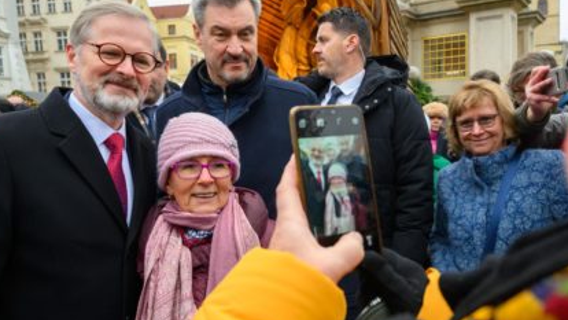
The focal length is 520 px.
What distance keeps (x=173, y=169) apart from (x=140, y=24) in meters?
0.66

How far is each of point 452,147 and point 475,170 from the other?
408mm

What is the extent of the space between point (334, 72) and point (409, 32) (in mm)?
8170

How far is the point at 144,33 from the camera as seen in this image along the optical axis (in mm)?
2370

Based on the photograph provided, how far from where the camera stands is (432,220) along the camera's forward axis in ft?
10.2

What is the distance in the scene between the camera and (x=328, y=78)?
161 inches

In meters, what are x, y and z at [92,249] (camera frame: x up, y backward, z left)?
(-0.33, -1.96, 0.70)

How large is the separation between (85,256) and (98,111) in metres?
0.61

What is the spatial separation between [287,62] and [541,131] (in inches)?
108

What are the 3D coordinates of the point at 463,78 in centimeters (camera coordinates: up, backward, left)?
(166, -1049, -366)

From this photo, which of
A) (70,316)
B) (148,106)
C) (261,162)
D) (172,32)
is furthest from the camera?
(172,32)

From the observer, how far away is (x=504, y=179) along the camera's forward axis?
271 cm

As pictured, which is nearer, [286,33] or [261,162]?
[261,162]

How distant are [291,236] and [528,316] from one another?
0.58 m

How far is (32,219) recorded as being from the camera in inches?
75.2

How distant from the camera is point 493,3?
33.9 ft

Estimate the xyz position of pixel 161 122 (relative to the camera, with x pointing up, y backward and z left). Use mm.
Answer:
(206, -3024, 687)

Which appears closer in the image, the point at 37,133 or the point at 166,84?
the point at 37,133

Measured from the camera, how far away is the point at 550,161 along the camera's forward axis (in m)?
2.65

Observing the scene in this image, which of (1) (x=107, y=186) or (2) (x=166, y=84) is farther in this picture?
(2) (x=166, y=84)

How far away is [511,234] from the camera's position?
8.39 feet

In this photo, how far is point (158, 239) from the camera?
2.07m

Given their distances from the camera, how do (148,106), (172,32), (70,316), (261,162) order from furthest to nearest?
1. (172,32)
2. (148,106)
3. (261,162)
4. (70,316)
